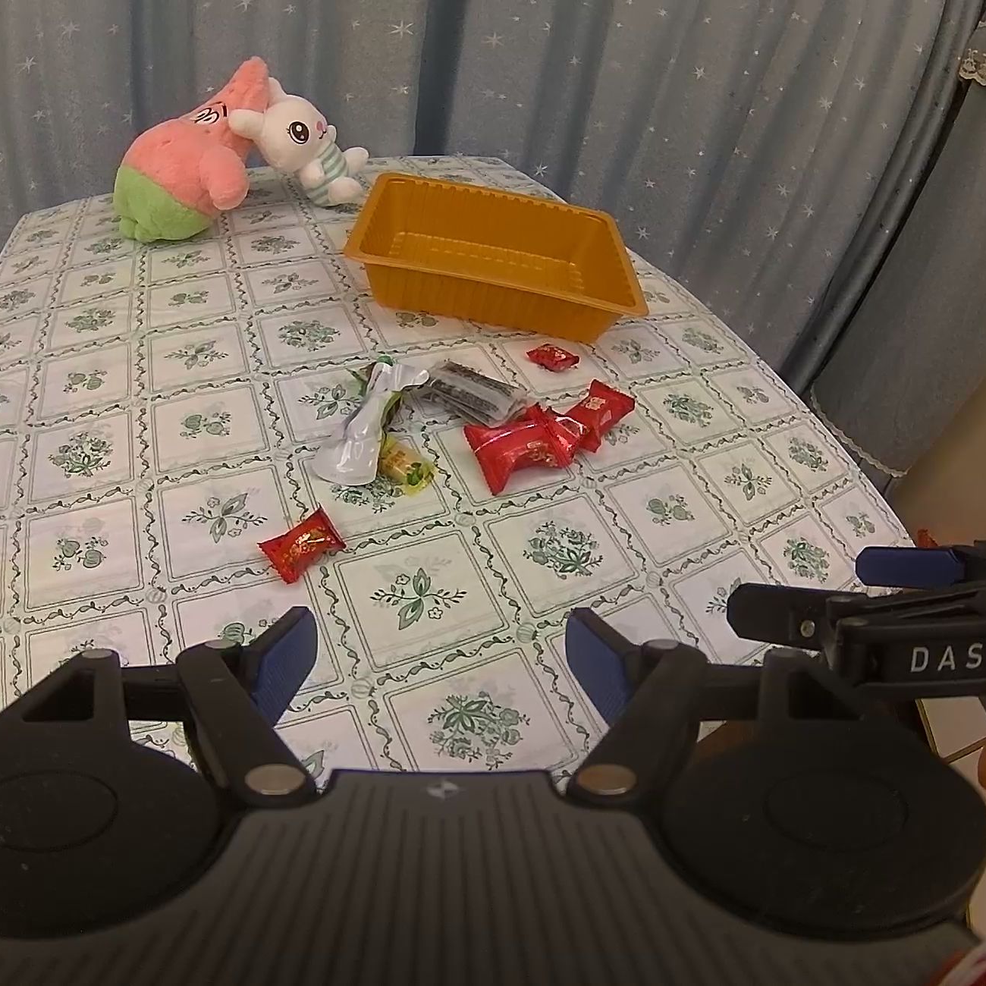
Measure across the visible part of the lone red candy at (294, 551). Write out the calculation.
True size ≈ 4.5 cm
Endpoints: (272, 566), (334, 527)
Size in the image = √((334 − 272)² + (566 − 527)²) = 73 px
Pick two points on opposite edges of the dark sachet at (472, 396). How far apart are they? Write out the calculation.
True size ≈ 7.4 cm
Endpoints: (428, 378), (517, 415)
Size in the image = √((517 − 428)² + (415 − 378)²) = 96 px
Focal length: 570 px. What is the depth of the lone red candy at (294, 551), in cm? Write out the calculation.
Distance = focal length × true size / size in the image = 570 × 4.5 / 73 = 35.1 cm
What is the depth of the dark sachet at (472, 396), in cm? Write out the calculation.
Distance = focal length × true size / size in the image = 570 × 7.4 / 96 = 43.9 cm
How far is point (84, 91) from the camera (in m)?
0.636
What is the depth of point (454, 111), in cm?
84.5
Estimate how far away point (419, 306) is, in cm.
50.8
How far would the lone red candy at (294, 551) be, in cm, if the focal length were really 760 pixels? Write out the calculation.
Distance = focal length × true size / size in the image = 760 × 4.5 / 73 = 46.8 cm
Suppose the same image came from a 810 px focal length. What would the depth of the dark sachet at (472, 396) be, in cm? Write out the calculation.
Distance = focal length × true size / size in the image = 810 × 7.4 / 96 = 62.4 cm
